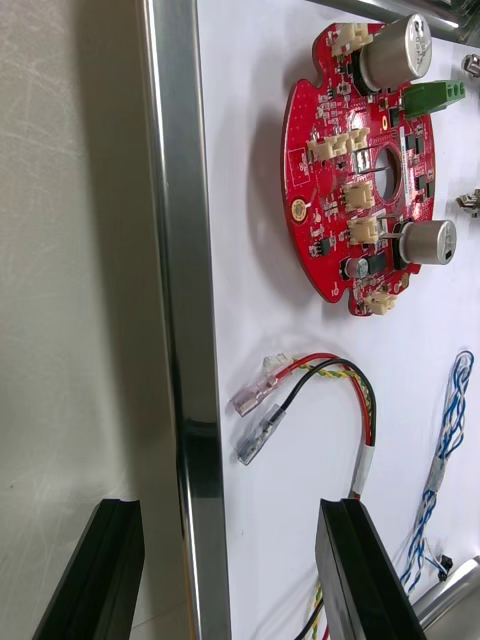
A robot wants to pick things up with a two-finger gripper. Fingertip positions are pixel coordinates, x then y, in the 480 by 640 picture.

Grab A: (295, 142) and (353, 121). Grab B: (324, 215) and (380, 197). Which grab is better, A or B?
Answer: B

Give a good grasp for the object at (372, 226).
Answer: [[327, 221], [379, 204]]

